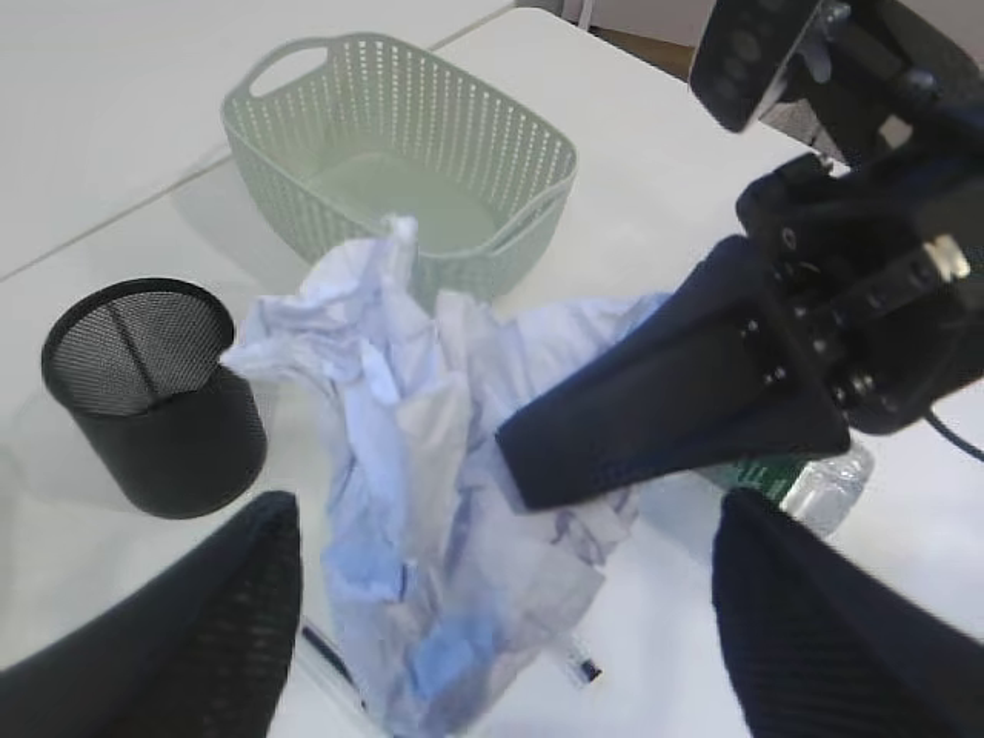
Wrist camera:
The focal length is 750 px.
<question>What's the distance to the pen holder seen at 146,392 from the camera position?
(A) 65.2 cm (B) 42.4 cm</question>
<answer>B</answer>
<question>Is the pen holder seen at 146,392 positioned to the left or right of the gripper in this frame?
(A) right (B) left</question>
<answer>B</answer>
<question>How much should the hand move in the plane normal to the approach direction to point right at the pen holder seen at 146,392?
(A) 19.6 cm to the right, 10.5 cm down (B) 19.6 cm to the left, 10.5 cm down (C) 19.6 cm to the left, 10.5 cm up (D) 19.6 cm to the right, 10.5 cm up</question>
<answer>B</answer>
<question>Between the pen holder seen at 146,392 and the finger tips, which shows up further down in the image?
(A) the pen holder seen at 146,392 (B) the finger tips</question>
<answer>B</answer>
